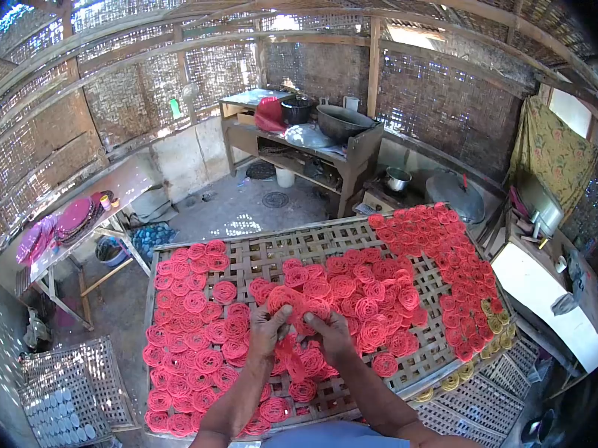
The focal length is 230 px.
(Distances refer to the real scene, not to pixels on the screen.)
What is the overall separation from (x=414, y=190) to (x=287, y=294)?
1.375 metres

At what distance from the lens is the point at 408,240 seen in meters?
0.722

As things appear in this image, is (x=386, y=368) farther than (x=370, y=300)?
No

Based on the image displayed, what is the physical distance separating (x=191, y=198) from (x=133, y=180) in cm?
94.2

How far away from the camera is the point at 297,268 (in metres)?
0.628

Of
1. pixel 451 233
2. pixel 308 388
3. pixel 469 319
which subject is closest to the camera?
pixel 308 388

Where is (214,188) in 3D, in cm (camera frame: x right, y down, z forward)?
(-88.8, -38.0, 229.6)

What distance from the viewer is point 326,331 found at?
354 millimetres

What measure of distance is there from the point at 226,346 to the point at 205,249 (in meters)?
0.313

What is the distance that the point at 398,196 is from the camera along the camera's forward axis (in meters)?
1.442

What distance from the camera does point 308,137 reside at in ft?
5.248

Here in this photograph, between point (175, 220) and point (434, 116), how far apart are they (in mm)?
2370

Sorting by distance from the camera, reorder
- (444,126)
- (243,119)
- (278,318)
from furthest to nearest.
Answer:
(243,119) → (444,126) → (278,318)

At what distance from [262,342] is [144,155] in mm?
1903

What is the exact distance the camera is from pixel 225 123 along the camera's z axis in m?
1.967

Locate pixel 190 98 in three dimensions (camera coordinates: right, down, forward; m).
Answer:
(-0.981, -1.157, 1.698)

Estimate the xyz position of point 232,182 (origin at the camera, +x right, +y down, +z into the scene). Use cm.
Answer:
(-69.7, -44.5, 233.8)

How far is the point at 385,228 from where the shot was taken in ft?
2.480

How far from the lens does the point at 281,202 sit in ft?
7.026

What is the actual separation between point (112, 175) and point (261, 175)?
150.9cm

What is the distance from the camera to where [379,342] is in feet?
1.573

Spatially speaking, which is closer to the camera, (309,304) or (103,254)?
(309,304)

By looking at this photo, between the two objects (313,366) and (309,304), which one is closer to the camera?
(309,304)
